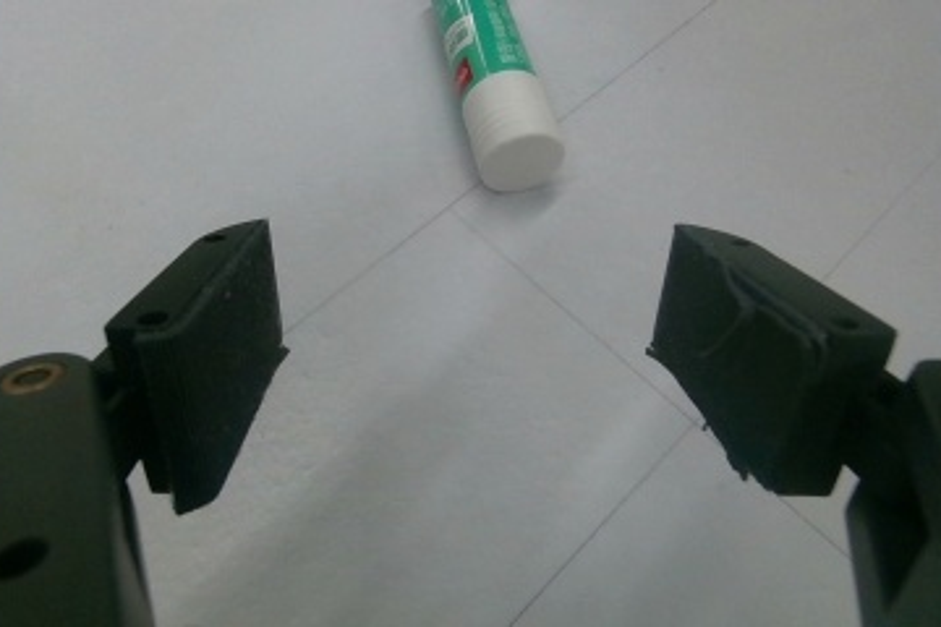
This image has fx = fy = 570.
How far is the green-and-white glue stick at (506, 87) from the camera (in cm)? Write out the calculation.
Actual size ≈ 2.4 cm
Edge pixels: (461, 100), (540, 79)
Apparent size = √((540 − 461)² + (100 − 79)²) = 82 px
Depth = focal length × actual size ÷ apparent size = 570 × 2.4 ÷ 82 = 16.7 cm
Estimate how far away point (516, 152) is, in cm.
16.1
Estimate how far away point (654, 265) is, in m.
0.164
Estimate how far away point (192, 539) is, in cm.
13.7
